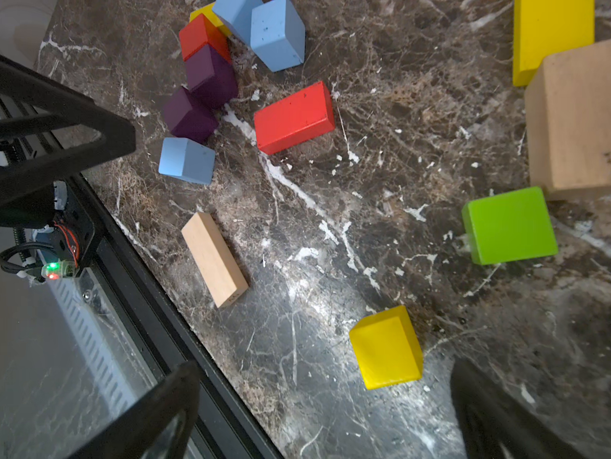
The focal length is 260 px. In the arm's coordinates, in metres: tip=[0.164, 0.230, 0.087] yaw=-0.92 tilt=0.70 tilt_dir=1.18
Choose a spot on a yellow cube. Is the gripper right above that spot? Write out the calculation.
Yellow cube: pixel (385, 343)
Going straight down, the gripper lands at: (360, 338)
Error right in the picture ~ 0.014 m
Error up in the picture ~ 0.000 m
Picture right, in the arm's axes = (cos(yaw), sin(yaw)) = (cos(-0.92), sin(-0.92)) = (0.606, -0.796)
Picture up, in the arm's axes = (-sin(yaw), cos(yaw)) = (0.796, 0.606)
Move = error right * picture right + error up * picture up = 0.014 * (0.606, -0.796) + 0.000 * (0.796, 0.606) = (0.008, -0.011) m
Target = tip + move = (0.164, 0.230) + (0.008, -0.011) = (0.172, 0.219) m
Length of the move = sqrt(0.008**2 + (-0.011)**2) = 0.014 m
Lined up (within 0.02 m)? 0.014 < 0.02, so yes
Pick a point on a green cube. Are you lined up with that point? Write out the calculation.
Green cube: pixel (507, 222)
Going straight down, the gripper lands at: (360, 338)
Error right in the picture ~ 0.071 m
Error up in the picture ~ 0.057 m
Picture right, in the arm's axes = (cos(yaw), sin(yaw)) = (cos(-0.92), sin(-0.92)) = (0.606, -0.796)
Picture up, in the arm's axes = (-sin(yaw), cos(yaw)) = (0.796, 0.606)
Move = error right * picture right + error up * picture up = 0.071 * (0.606, -0.796) + 0.057 * (0.796, 0.606) = (0.088, -0.022) m
Target = tip + move = (0.164, 0.230) + (0.088, -0.022) = (0.252, 0.208) m
Length of the move = sqrt(0.088**2 + (-0.022)**2) = 0.091 m
Lined up (within 0.02 m)? 0.091 >= 0.02, so no
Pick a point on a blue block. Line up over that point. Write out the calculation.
Blue block: pixel (186, 158)
Going straight down, the gripper lands at: (360, 338)
Error right in the picture ~ -0.144 m
Error up in the picture ~ 0.117 m
Picture right, in the arm's axes = (cos(yaw), sin(yaw)) = (cos(-0.92), sin(-0.92)) = (0.606, -0.796)
Picture up, in the arm's axes = (-sin(yaw), cos(yaw)) = (0.796, 0.606)
Move = error right * picture right + error up * picture up = -0.144 * (0.606, -0.796) + 0.117 * (0.796, 0.606) = (0.006, 0.186) m
Target = tip + move = (0.164, 0.230) + (0.006, 0.186) = (0.170, 0.416) m
Length of the move = sqrt(0.006**2 + 0.186**2) = 0.186 m
Lined up before moving (within 0.02 m)? 0.186 >= 0.02, so no
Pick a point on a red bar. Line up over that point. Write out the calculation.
Red bar: pixel (298, 118)
Going straight down, the gripper lands at: (360, 338)
Error right in the picture ~ -0.047 m
Error up in the picture ~ 0.135 m
Picture right, in the arm's axes = (cos(yaw), sin(yaw)) = (cos(-0.92), sin(-0.92)) = (0.606, -0.796)
Picture up, in the arm's axes = (-sin(yaw), cos(yaw)) = (0.796, 0.606)
Move = error right * picture right + error up * picture up = -0.047 * (0.606, -0.796) + 0.135 * (0.796, 0.606) = (0.079, 0.119) m
Target = tip + move = (0.164, 0.230) + (0.079, 0.119) = (0.243, 0.349) m
Length of the move = sqrt(0.079**2 + 0.119**2) = 0.143 m
Lined up before moving (within 0.02 m)? 0.143 >= 0.02, so no
